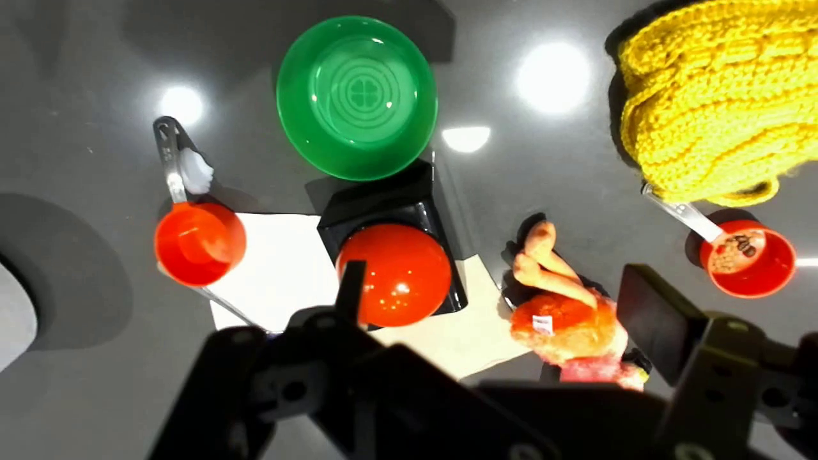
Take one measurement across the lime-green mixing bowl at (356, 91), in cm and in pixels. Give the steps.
True size ≈ 12.0 cm
Opposite edges: (277, 98), (436, 98)
Size in the image = 436 - 277 = 159 px
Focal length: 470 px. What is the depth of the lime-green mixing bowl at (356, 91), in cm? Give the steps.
Distance from the camera = focal length × true size / size in the image = 470 × 12.0 / 159 = 35.5 cm
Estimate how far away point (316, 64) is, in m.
0.365
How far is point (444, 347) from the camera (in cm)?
51.2
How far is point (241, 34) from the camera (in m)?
0.374
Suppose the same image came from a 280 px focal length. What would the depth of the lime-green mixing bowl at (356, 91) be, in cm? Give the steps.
Distance from the camera = focal length × true size / size in the image = 280 × 12.0 / 159 = 21.1 cm
